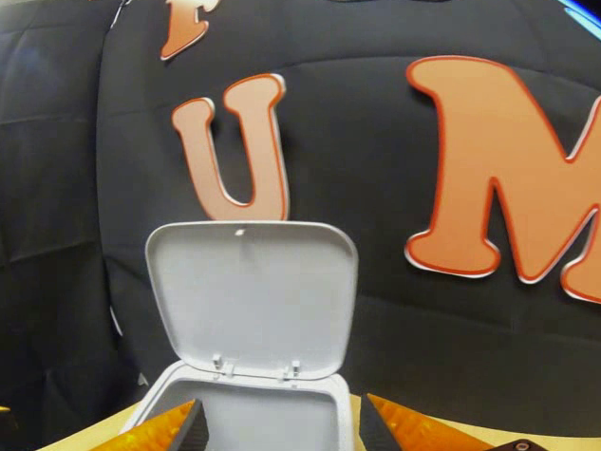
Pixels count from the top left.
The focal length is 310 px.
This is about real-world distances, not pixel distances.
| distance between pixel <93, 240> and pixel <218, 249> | 0.719 m |
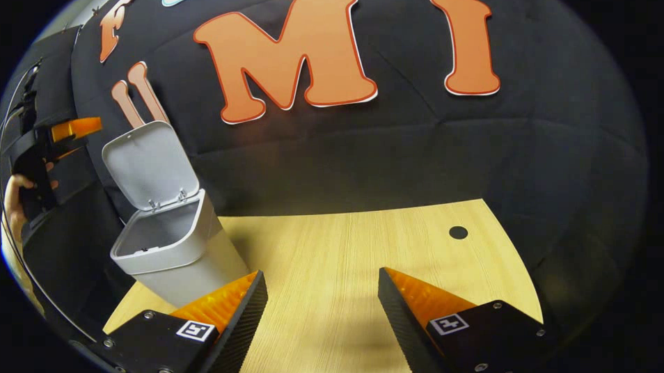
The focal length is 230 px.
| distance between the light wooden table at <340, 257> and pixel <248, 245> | 0.315 m |
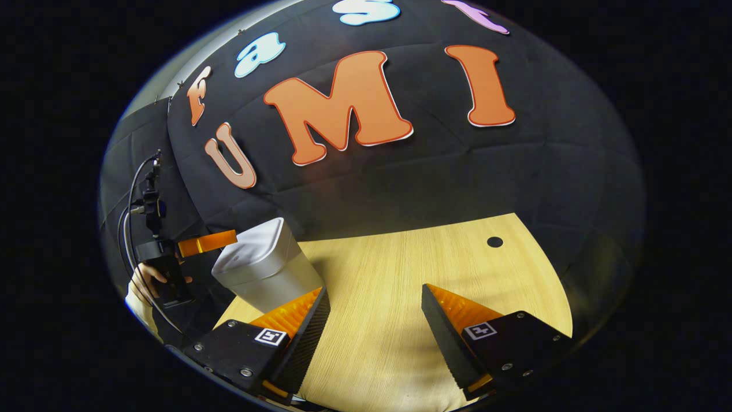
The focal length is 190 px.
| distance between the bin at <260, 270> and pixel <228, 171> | 0.575 m |
